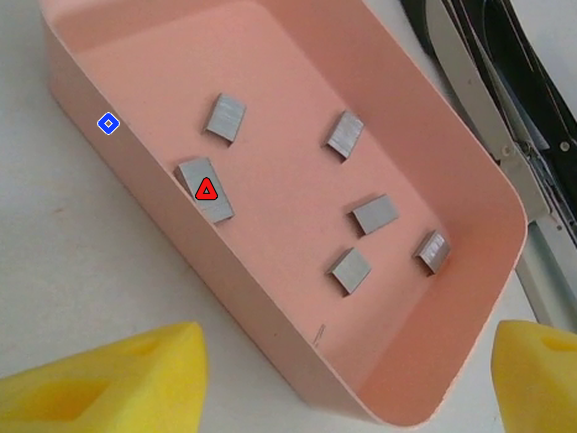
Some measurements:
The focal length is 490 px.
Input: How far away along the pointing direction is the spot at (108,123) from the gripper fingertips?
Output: 6.5 cm.
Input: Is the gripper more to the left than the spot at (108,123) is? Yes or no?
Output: No.
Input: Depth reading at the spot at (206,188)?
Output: 18.1 cm.
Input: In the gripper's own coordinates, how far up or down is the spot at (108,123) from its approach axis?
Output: Up: 2.1 cm.
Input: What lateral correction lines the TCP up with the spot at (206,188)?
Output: Left: 5.2 cm.
